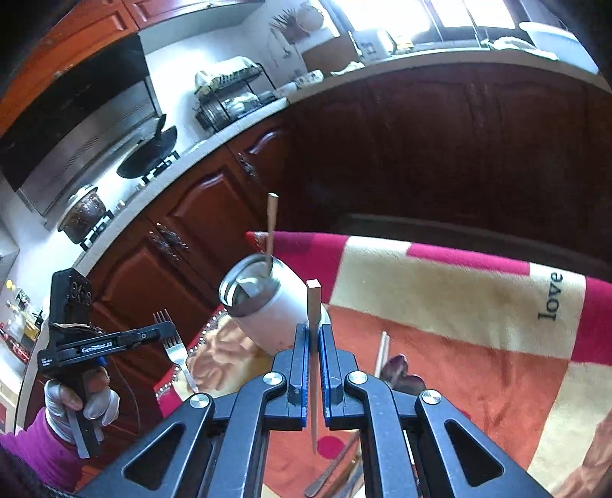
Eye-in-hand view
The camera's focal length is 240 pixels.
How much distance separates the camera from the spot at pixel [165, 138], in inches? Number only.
27.6
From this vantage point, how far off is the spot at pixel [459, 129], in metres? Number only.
0.568
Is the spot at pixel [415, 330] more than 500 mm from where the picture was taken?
no
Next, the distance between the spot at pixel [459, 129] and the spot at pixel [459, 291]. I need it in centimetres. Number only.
69.8
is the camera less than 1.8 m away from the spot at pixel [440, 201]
yes
